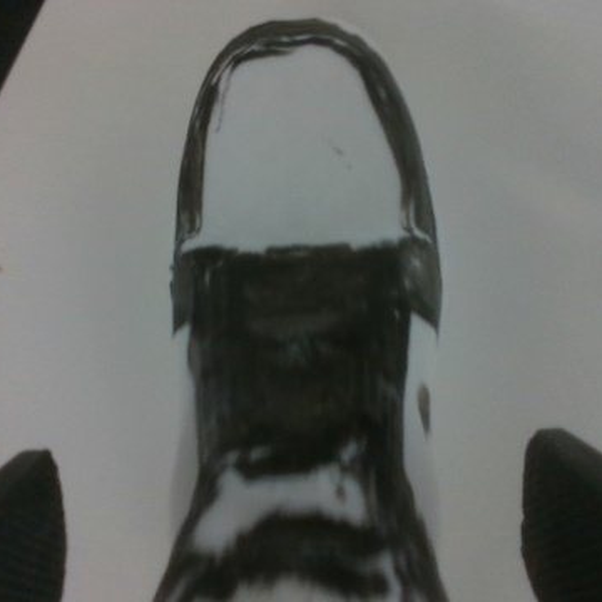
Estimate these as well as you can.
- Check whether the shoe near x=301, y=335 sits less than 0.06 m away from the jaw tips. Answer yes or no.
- yes
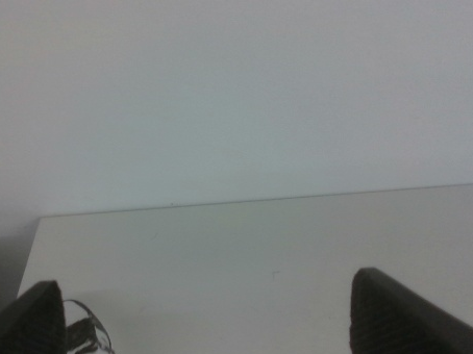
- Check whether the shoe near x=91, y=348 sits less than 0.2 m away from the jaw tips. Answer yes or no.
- no
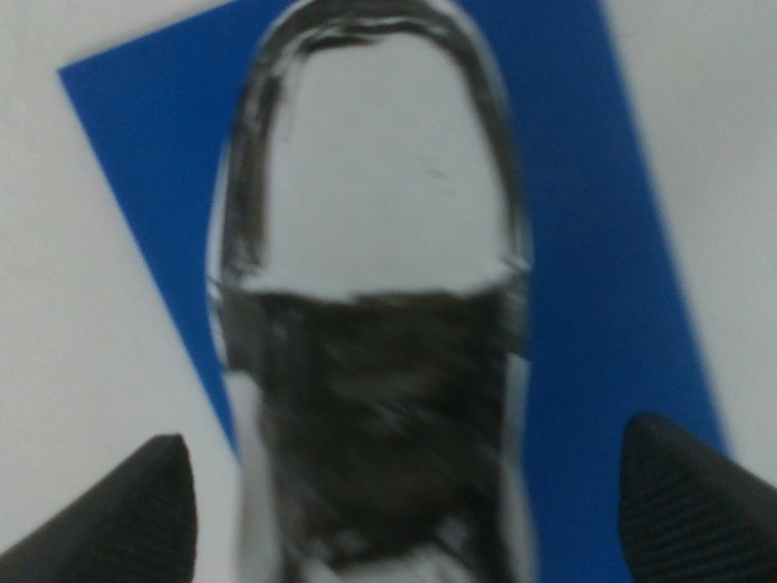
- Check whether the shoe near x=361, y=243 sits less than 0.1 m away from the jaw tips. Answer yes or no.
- yes
